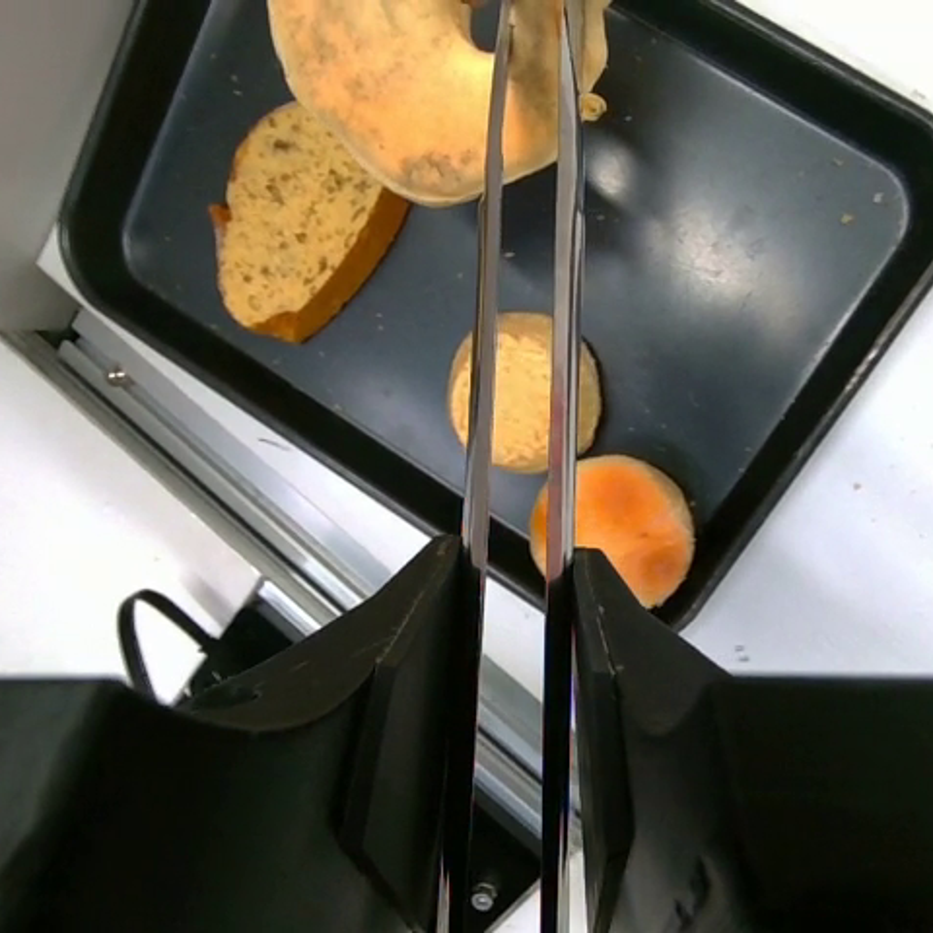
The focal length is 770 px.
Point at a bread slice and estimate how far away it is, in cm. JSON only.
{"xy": [304, 216], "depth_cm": 32.4}
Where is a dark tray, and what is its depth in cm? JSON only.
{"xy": [760, 216], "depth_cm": 30.4}
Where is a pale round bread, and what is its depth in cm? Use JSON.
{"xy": [393, 88], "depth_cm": 21.0}
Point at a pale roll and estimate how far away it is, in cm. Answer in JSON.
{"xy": [518, 389], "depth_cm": 30.0}
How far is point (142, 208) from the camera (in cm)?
36.7
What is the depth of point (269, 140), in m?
0.320
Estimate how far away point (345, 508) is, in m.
0.372
